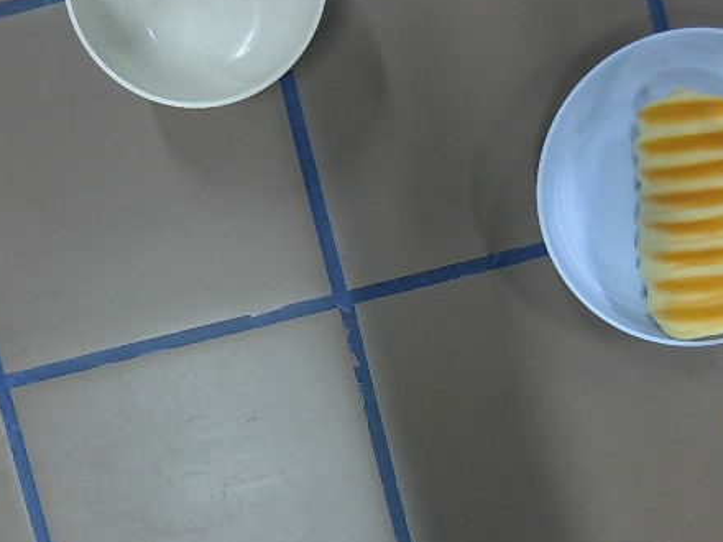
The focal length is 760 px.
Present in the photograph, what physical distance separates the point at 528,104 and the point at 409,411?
218 mm

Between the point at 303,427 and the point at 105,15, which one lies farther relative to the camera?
the point at 303,427

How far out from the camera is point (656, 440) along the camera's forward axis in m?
0.52

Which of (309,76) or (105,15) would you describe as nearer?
(105,15)

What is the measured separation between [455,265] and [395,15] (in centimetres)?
16.8

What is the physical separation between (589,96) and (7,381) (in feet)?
1.40

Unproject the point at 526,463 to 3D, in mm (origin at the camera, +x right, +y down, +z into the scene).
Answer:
(112, 131, 520)

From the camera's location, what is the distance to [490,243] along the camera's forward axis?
1.684 feet

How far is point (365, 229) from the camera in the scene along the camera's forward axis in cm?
50.8

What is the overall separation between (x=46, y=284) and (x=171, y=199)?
102 mm

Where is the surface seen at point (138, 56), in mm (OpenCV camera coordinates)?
(-138, -133, 470)

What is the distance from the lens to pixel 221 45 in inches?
19.45

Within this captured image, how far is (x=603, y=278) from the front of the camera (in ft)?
1.68

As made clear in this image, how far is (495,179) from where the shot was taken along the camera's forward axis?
0.51 metres

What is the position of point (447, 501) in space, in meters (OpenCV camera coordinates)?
(0.059, 0.157, 0.518)

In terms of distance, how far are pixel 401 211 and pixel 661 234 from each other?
16.2cm

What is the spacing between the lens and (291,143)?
50.4 cm

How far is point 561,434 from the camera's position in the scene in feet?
1.71

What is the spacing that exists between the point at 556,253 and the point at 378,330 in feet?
0.41

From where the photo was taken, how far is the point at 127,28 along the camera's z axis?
1.554 feet
